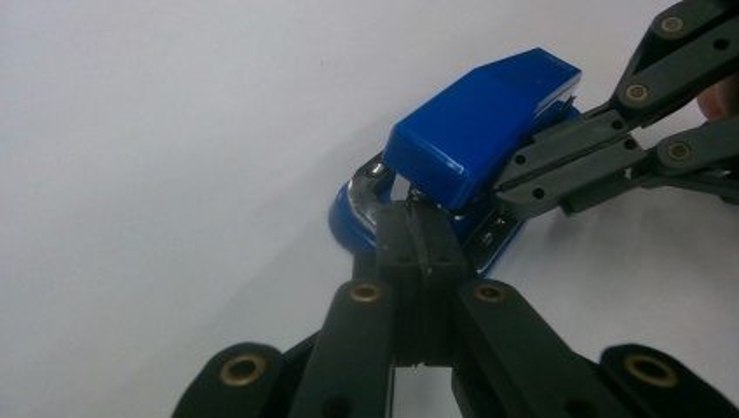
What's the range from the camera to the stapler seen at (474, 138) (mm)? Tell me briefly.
Roughly 86 mm from the viewpoint.
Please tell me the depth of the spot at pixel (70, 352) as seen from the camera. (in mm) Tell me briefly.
Estimated at 99 mm.
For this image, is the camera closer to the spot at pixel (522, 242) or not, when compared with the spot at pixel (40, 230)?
no
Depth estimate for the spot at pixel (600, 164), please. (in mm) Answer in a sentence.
I'd estimate 103 mm.
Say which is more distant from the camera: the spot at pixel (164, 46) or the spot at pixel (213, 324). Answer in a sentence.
That would be the spot at pixel (164, 46).
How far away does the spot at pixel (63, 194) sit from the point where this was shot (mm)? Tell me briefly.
Approximately 126 mm.
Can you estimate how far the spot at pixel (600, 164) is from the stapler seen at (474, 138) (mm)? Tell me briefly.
43 mm
